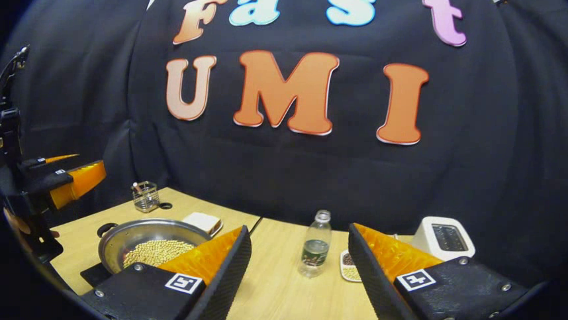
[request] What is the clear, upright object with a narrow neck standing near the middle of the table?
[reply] A bottle
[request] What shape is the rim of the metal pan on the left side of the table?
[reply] Round
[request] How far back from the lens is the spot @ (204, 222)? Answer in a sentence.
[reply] The spot @ (204, 222) sits about 585 millimeters away.
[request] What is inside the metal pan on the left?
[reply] Many small, pale yellow bean-like pieces are in the pan.
